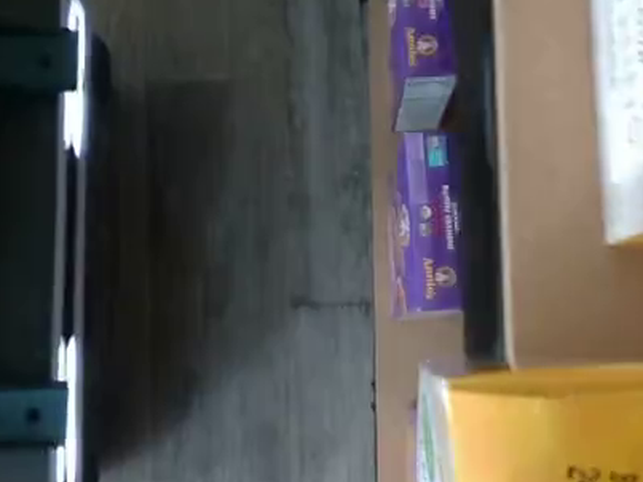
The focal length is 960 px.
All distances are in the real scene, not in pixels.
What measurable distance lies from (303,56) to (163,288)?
0.934 feet

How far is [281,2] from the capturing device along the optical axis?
1.034 m

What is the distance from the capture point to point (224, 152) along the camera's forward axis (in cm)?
101.3

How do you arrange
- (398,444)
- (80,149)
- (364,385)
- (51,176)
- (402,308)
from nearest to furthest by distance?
(51,176), (80,149), (402,308), (398,444), (364,385)

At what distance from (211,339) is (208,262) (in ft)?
0.257

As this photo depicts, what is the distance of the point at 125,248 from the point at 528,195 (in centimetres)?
76.9

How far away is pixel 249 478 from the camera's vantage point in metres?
0.973

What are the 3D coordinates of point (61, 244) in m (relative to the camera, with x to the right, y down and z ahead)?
(-0.180, 0.003, 0.682)

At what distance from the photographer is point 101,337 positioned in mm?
985

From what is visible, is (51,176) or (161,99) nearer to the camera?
(51,176)

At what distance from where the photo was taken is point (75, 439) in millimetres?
708

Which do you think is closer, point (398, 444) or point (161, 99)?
point (398, 444)

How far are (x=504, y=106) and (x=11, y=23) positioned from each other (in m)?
0.474

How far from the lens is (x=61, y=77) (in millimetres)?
661

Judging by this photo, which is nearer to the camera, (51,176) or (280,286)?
(51,176)

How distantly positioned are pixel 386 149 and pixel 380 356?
203 mm

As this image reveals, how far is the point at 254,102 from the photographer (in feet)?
3.347

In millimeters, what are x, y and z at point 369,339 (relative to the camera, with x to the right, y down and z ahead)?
(49, 101, 990)

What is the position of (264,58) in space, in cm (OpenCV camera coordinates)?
(-6.1, -19.4, 102.6)

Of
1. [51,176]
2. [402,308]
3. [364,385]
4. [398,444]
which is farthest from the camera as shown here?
[364,385]

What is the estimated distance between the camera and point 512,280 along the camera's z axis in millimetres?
275

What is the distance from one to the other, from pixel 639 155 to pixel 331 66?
0.803 metres

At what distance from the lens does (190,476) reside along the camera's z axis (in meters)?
0.974
